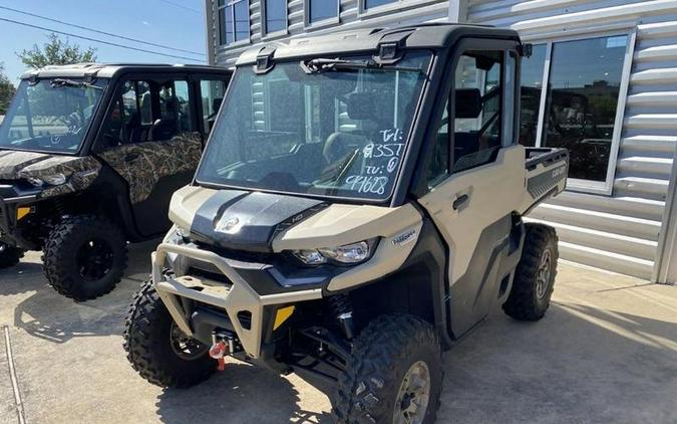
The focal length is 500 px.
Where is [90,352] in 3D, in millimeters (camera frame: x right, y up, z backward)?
(-1852, -1046, -3732)

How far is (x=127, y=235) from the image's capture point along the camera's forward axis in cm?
523

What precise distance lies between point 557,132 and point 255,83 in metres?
4.20

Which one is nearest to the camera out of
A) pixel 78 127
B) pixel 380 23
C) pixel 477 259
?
pixel 477 259

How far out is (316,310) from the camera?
258 cm

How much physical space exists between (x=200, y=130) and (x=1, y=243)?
251 centimetres

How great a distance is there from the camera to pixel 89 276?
15.6 feet

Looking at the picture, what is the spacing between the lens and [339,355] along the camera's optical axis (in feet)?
7.99

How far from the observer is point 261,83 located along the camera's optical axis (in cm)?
297

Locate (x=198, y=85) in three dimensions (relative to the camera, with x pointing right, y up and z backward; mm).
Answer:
(-1656, 1485, -5891)

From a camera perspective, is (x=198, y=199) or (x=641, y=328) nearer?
(x=198, y=199)

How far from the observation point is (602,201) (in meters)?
5.41

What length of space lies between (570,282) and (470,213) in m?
2.98

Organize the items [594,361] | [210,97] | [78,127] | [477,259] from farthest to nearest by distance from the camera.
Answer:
1. [210,97]
2. [78,127]
3. [594,361]
4. [477,259]

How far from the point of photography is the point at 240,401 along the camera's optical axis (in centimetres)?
309

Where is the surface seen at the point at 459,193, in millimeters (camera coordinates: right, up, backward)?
(652, 100, -2684)

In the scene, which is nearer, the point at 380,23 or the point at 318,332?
the point at 318,332

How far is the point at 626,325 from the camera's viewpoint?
4152 mm

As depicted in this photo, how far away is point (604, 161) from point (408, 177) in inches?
158

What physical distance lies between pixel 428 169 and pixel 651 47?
3809mm

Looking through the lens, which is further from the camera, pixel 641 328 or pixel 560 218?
pixel 560 218

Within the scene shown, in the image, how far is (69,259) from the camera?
14.7 ft

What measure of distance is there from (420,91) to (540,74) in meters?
4.04
